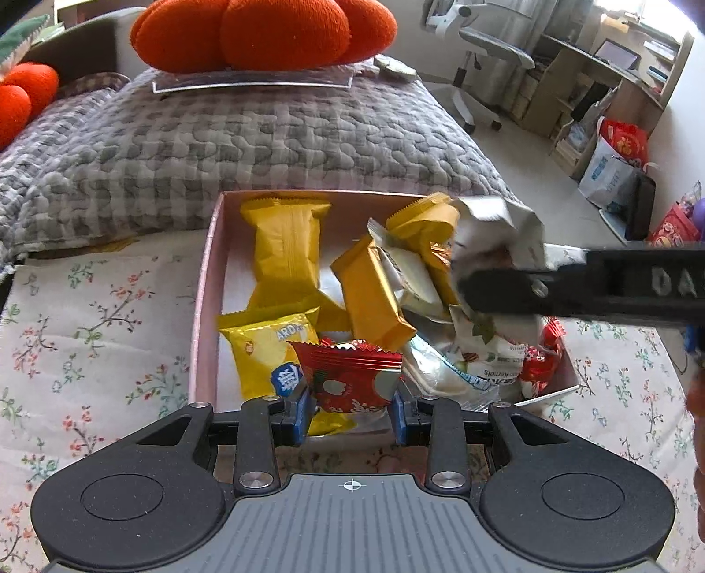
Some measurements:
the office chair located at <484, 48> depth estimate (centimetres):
104.6
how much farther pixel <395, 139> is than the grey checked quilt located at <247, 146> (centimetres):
3.9
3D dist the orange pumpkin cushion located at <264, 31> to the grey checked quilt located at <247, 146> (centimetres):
13.0
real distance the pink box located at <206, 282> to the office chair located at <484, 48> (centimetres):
156.2
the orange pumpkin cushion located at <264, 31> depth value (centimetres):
23.2
